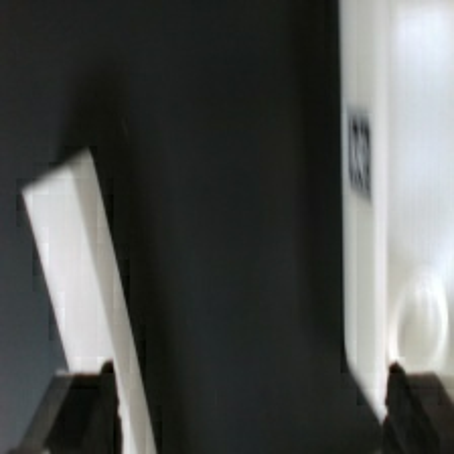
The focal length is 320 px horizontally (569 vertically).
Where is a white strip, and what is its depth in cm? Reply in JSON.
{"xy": [65, 209], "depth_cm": 13.8}
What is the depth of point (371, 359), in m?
0.181
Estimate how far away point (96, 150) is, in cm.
16.7
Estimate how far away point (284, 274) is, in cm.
19.0
